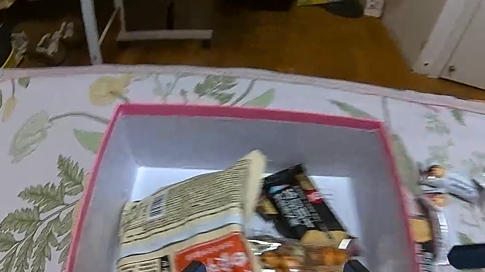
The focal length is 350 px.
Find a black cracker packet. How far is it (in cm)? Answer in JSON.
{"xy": [291, 202], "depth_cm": 38.6}
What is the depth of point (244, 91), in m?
0.521
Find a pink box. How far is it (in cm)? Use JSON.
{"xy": [151, 146], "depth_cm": 38.5}
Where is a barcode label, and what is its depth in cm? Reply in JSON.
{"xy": [156, 208], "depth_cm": 32.1}
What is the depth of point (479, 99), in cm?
139.4
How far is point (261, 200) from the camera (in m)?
0.403
